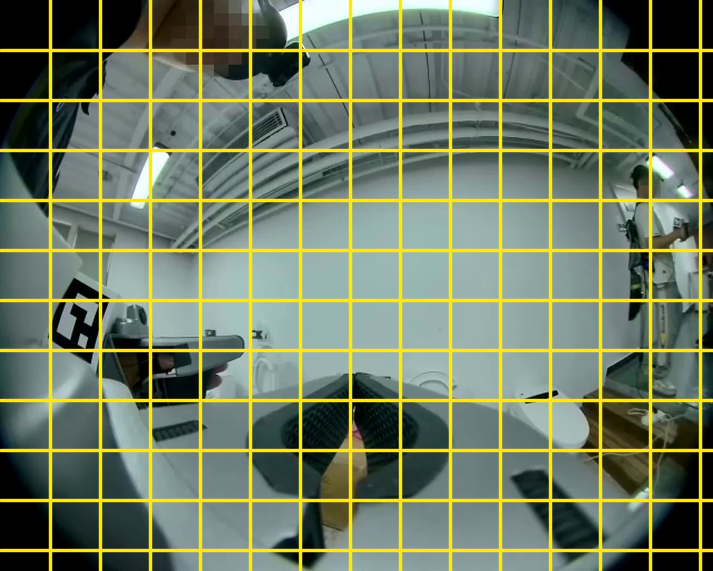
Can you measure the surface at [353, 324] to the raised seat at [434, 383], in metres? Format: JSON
{"value_m": 0.74}

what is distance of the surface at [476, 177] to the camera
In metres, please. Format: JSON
{"value_m": 1.23}

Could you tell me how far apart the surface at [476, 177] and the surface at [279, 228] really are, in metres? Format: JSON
{"value_m": 2.14}

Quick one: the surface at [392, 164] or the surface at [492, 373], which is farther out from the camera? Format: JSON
{"value": "surface at [392, 164]"}

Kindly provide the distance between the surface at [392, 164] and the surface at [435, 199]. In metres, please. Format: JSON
{"value_m": 0.54}

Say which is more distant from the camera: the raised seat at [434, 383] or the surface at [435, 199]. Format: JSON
{"value": "surface at [435, 199]"}

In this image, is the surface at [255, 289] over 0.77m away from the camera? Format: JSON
{"value": true}

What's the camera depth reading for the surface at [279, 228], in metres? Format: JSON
{"value_m": 1.80}

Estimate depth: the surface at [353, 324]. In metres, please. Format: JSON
{"value_m": 1.35}

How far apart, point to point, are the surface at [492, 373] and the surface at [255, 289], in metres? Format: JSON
{"value_m": 2.38}

